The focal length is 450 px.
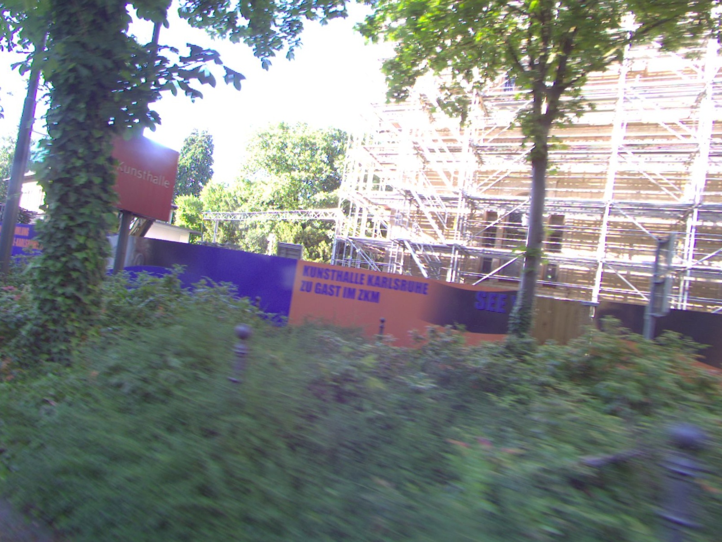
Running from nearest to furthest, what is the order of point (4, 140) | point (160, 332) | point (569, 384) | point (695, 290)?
1. point (569, 384)
2. point (160, 332)
3. point (695, 290)
4. point (4, 140)

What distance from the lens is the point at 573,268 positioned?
18.6 meters

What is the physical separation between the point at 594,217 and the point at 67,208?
61.6 feet

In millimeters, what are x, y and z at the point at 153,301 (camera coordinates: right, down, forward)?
(-2763, 389, 5845)

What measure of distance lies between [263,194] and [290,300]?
36262mm

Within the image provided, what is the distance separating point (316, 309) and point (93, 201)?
583 cm

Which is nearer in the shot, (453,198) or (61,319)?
(61,319)

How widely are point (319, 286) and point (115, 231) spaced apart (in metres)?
5.55

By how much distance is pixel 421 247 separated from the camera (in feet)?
64.2

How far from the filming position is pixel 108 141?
4.10 metres

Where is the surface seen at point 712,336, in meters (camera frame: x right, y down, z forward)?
(5.54, 1.00, 7.18)

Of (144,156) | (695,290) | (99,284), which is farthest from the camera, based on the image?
(695,290)

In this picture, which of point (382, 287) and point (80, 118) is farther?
point (382, 287)

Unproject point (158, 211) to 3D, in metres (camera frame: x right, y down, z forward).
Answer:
(-4.01, -1.13, 8.71)

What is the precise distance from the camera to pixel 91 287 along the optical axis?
412 centimetres

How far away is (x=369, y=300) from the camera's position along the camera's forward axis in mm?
9358

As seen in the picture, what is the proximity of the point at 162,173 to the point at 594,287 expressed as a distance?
14.2 m

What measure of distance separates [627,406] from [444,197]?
49.0 ft

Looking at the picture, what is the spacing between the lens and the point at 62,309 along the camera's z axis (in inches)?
155

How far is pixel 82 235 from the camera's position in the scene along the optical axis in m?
3.98

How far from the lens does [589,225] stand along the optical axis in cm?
1852

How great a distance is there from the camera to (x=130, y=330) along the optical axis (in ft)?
18.4
